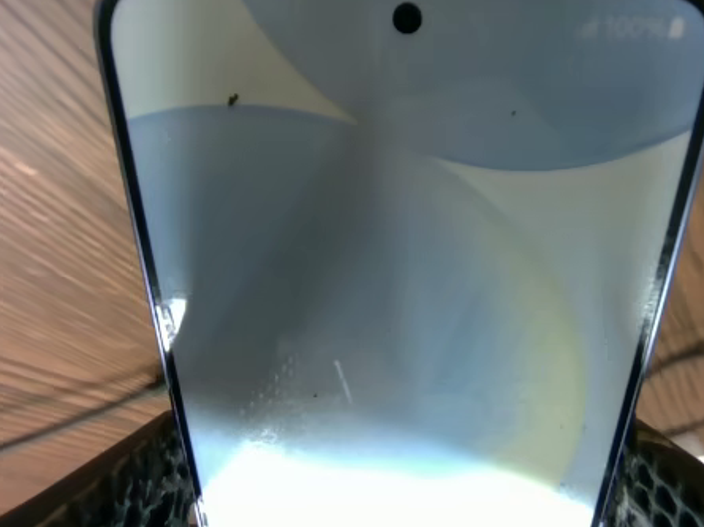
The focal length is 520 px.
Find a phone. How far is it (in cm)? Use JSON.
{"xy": [413, 140], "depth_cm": 6.4}
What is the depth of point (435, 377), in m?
0.08
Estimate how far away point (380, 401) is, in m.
0.08
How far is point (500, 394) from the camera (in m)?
0.08
